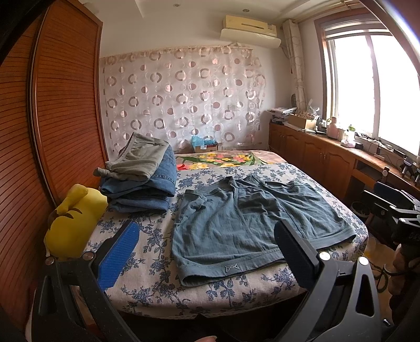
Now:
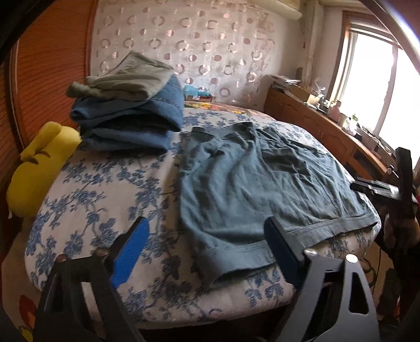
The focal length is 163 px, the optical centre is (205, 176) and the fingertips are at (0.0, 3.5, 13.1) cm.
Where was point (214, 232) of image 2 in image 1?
[190, 257]
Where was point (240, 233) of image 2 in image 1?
[206, 258]
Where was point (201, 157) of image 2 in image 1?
[188, 212]
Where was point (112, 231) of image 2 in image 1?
[133, 259]
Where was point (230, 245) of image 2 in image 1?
[198, 264]
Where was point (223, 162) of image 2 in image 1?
[204, 214]
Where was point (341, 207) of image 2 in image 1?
[308, 231]
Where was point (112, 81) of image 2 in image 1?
[124, 167]
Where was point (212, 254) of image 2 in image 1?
[183, 267]
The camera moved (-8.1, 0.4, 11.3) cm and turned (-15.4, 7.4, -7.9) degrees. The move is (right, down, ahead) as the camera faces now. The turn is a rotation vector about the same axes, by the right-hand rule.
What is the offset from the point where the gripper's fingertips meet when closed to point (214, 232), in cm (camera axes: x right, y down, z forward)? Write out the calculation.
Same point in image 1: (190, 257)
Lens distortion: too large to triangulate
Depth by eye ≈ 15.4 cm
Right of the camera ≈ 0.9 cm
Down from the camera ≈ 5.5 cm
Offset = (right, down, depth) - fingertips = (0.9, 5.5, 15.4) - (0.0, 3.5, 13.1) = (0.9, 2.0, 2.3) cm
Between the fingers? no
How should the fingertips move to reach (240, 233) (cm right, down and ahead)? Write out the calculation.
Same point in image 1: (206, 258)
Lens distortion: small
Without the rotation = (206, 258) rotated by (15.4, -7.4, 7.9) degrees = (178, 207)
Disparity in x = 178 - 240 = -62 px
Pixels from centre = 178 - 205 = -27 px
Depth = (focal length × move right - pixels from centre × move ahead) / disparity = (163 × (-8.1) - (-27) × 11.3) / (-62) = (-1320.3 - (-305.1)) / (-62) = -1015.2 / (-62) = 16.4 cm
Right of the camera ≈ 3.7 cm
Down from the camera ≈ 6.1 cm
Offset = (right, down, depth) - fingertips = (3.7, 6.1, 16.4) - (0.0, 3.5, 13.1) = (3.7, 2.6, 3.3) cm
Between the fingers? no
